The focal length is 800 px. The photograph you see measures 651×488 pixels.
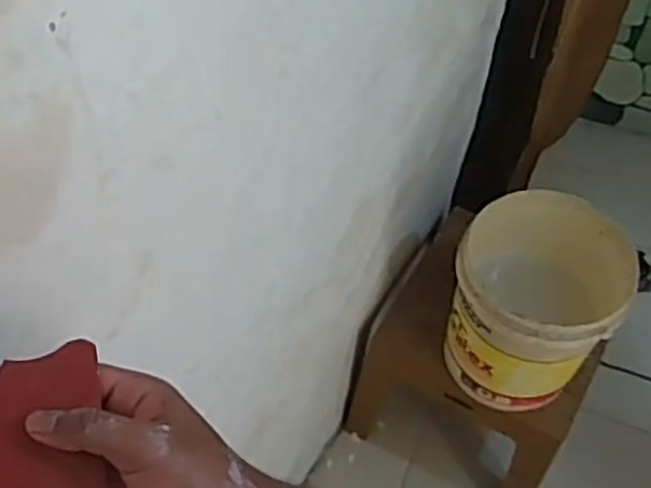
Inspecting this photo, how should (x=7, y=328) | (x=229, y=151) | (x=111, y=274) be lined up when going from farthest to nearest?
(x=229, y=151) > (x=111, y=274) > (x=7, y=328)

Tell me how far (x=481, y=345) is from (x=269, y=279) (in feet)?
1.934

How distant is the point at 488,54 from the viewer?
1704 mm

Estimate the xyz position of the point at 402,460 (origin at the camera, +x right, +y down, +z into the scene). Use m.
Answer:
(0.201, 0.569, 2.063)

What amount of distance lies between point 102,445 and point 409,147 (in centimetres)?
114.5

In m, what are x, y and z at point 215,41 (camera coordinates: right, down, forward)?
(-0.096, -0.174, 0.697)

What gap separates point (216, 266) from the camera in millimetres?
909

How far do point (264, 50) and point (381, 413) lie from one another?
143.5 cm

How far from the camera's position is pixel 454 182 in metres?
1.964

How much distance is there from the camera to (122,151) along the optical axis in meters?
0.635

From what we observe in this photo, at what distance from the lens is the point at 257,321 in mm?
1135

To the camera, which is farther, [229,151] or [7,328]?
[229,151]

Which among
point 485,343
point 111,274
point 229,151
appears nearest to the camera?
point 111,274

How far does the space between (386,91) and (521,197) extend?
503 mm

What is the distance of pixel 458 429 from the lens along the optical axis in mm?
1998

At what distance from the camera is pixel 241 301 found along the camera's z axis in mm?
1044

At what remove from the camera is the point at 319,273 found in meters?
1.312

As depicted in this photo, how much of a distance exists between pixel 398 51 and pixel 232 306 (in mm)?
438

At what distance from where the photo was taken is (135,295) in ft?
2.477

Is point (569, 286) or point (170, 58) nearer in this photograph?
point (170, 58)

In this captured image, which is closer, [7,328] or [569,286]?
[7,328]

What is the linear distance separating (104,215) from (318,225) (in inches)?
22.73

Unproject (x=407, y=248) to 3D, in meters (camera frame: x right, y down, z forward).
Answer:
(0.193, 0.012, 1.884)
